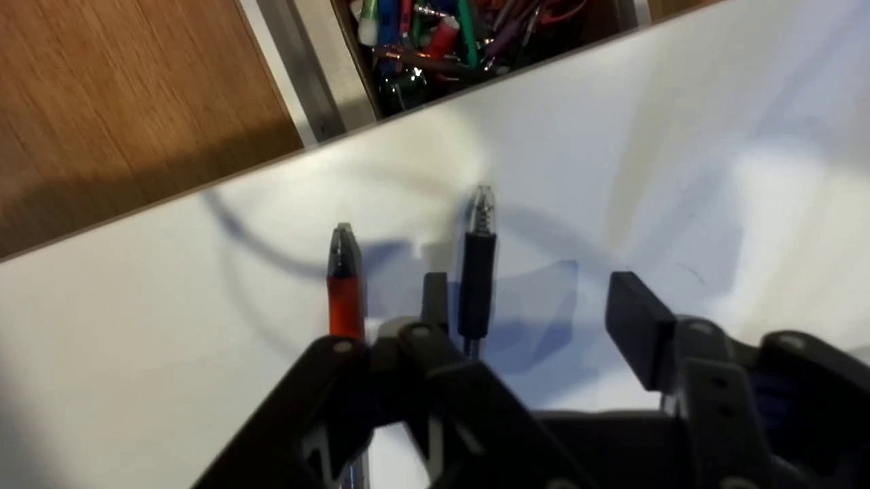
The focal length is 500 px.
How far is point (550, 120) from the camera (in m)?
0.167
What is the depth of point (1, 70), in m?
0.781
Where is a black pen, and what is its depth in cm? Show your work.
Pixel: (478, 279)
Endpoints: (461, 269), (494, 272)
Apparent size = sqrt((494 - 461)**2 + (272 - 269)**2) = 33 px
Real size ~ 1.1 cm
Depth = focal length * real size / apparent size = 500 * 1.1 / 33 = 16.7 cm
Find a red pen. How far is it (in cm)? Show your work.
Pixel: (346, 306)
Endpoints: (327, 284), (363, 282)
Apparent size = sqrt((363 - 327)**2 + (284 - 282)**2) = 36 px
Real size ~ 1.2 cm
Depth = focal length * real size / apparent size = 500 * 1.2 / 36 = 16.7 cm
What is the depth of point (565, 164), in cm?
17.1
